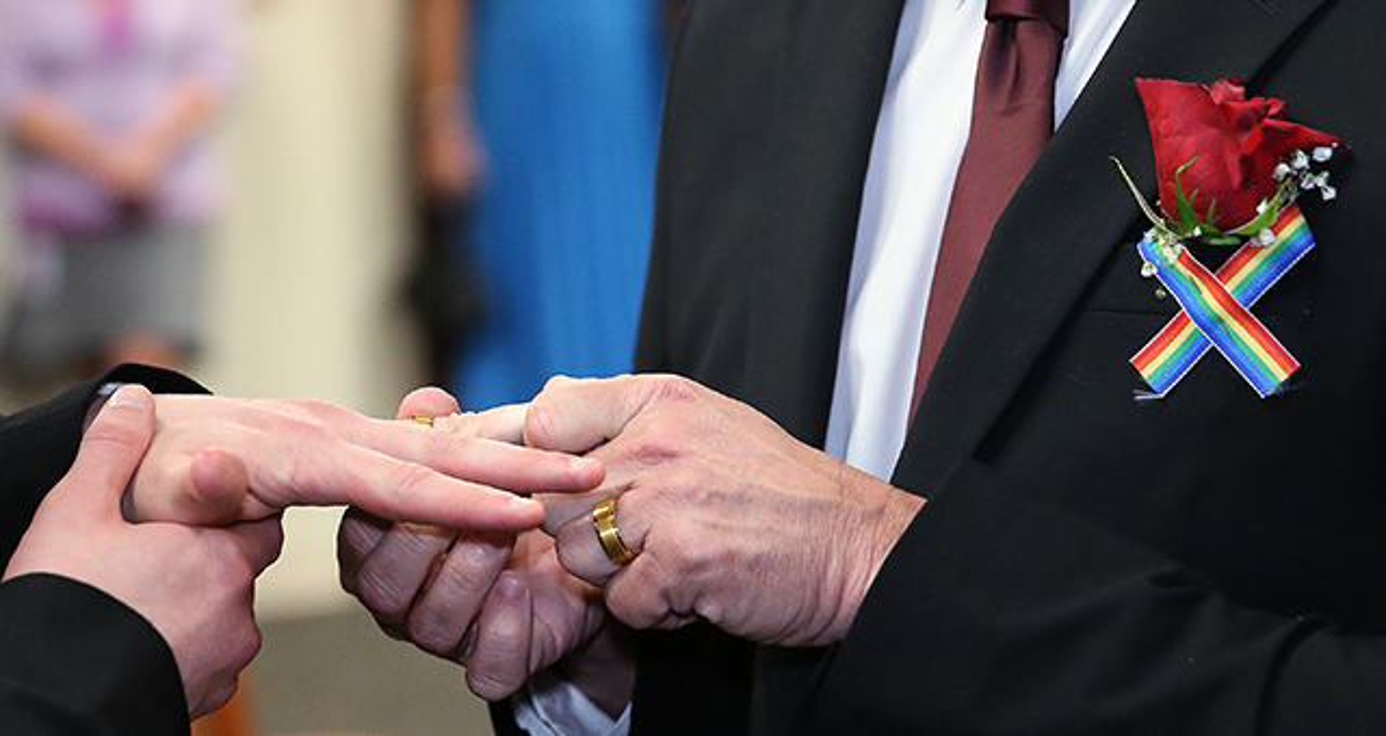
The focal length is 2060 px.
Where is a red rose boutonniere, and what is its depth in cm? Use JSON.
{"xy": [1224, 206], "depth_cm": 77.5}
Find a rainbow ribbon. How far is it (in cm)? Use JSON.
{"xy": [1224, 310], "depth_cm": 77.3}
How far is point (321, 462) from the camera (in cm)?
81.5
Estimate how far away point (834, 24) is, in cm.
94.1
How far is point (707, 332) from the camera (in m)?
0.97
